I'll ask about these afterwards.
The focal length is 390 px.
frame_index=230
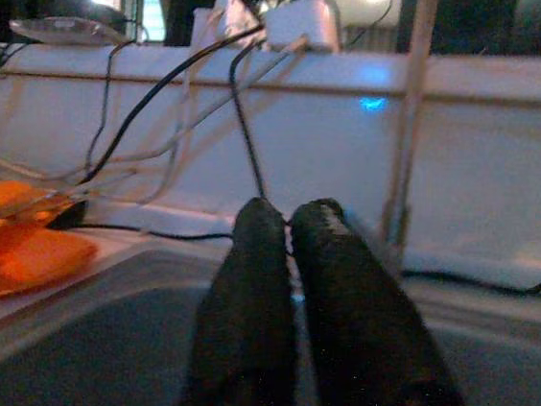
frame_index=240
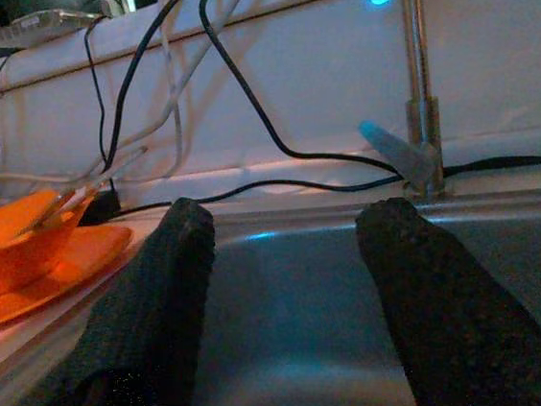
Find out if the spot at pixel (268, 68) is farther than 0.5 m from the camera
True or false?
False.
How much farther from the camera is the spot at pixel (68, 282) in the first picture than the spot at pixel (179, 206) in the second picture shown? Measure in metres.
0.231 m.
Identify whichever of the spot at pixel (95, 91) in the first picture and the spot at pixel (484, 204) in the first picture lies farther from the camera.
The spot at pixel (95, 91) in the first picture.
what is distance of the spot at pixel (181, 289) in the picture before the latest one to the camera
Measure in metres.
0.359 m.
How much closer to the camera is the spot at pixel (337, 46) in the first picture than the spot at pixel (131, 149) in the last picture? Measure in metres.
0.076 m.
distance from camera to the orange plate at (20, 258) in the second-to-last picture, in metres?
0.344 m.
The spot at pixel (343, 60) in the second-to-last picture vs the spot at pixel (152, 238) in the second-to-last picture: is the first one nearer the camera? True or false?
True.
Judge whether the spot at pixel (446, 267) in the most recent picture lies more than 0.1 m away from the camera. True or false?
False.
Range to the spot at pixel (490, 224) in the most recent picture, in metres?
0.298 m.
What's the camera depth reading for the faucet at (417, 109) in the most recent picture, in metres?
0.323 m.
